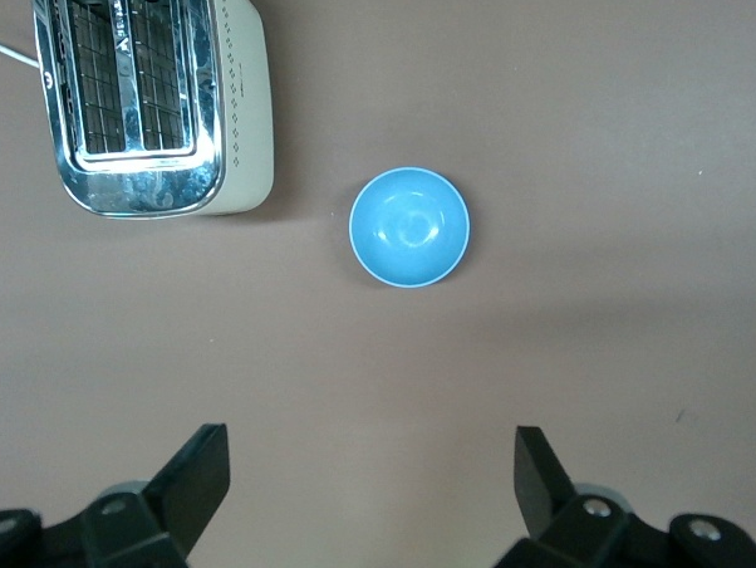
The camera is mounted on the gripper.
Q: Say the toaster is blown rightward. Does it drift toward the edge or the middle of the image?
A: the middle
Q: In a left-right flipped copy of this image, is the toaster to the left or right of the gripper?
A: right
